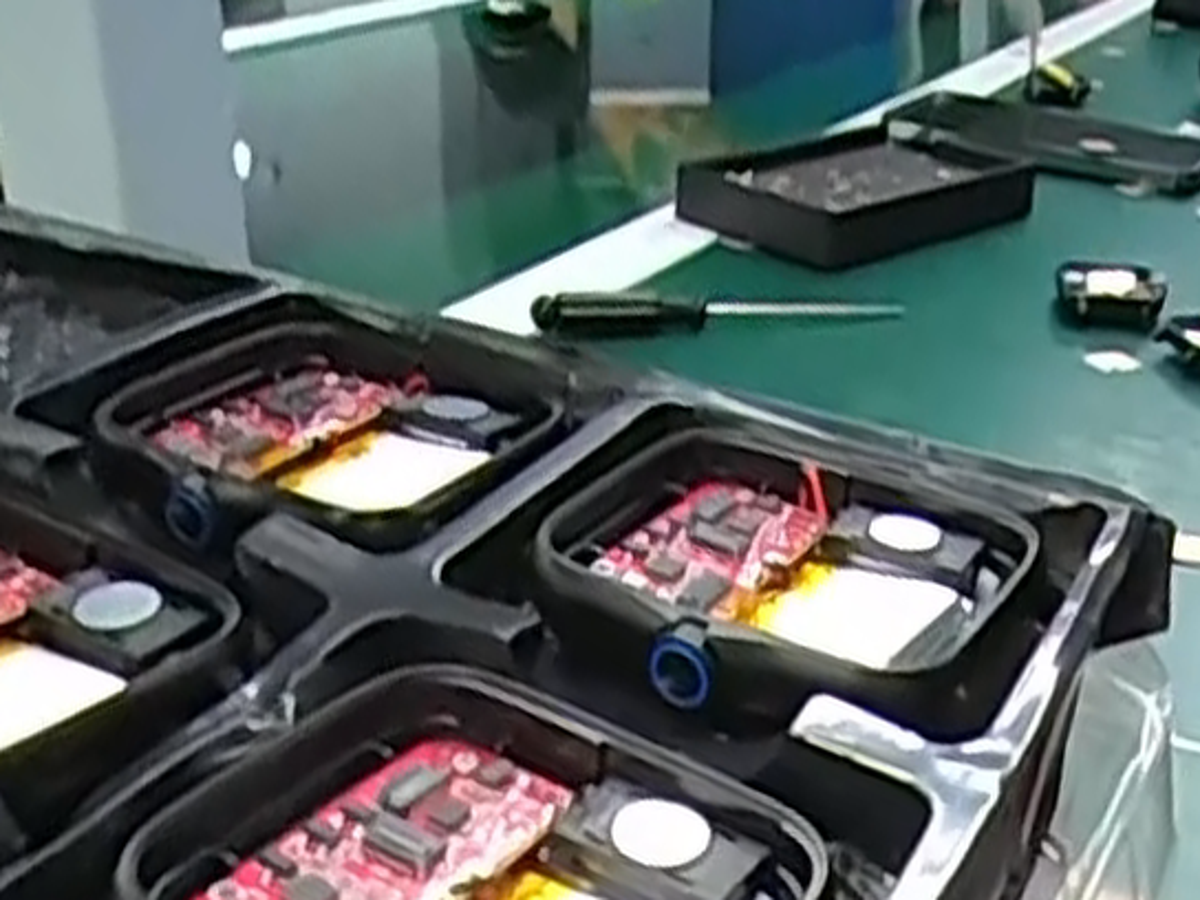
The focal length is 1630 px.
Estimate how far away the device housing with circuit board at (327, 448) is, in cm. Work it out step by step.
Opposite edges: (102, 403), (533, 453)
Real size across the line of sight ≈ 4.7 cm
Size in pixels = √((533 - 102)² + (453 - 403)²) = 434 px
Distance from the camera = focal length × real size / size in pixels = 1630 × 4.7 / 434 = 17.7 cm
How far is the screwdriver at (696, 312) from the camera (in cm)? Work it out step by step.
Opposite edges: (529, 312), (903, 312)
Real size across the line of sight ≈ 13.1 cm
Size in pixels = 903 - 529 = 374 px
Distance from the camera = focal length × real size / size in pixels = 1630 × 13.1 / 374 = 57.1 cm
